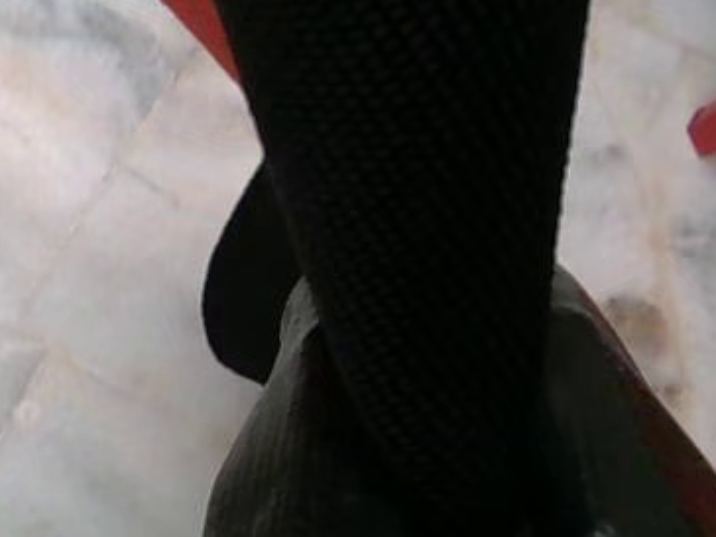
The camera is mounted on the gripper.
> Tell me the distance from the viewpoint to pixel column 166, row 455. (Unit: metres) No need to be exact.
0.70 m
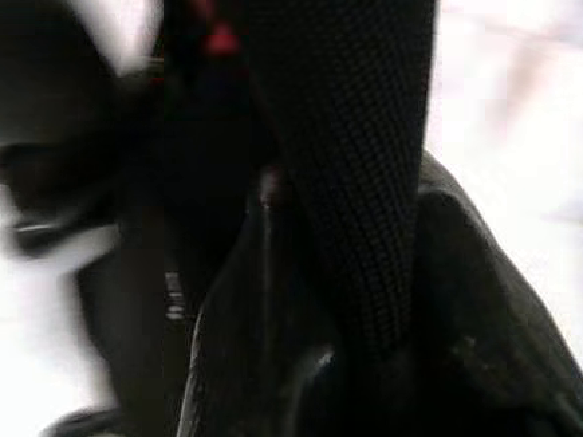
> Tell me the distance from the viewpoint to pixel column 564, row 132. (Unit: metres) No need to be exact.
0.84 m
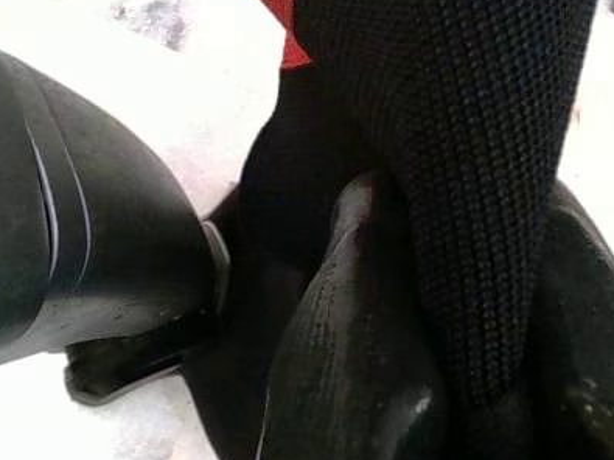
> Tell me the distance from the viewpoint to pixel column 415, row 69. (Unit: metres) No need to be exact.
0.06 m
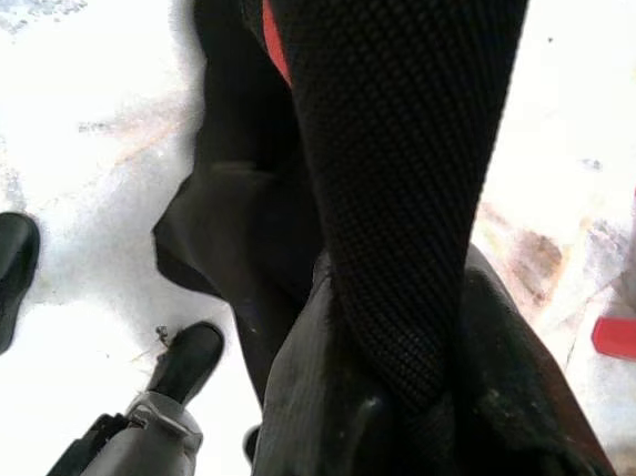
> Tell me the distance from the viewpoint to pixel column 229, row 429. (Unit: metres) No need to be exact.
0.67 m
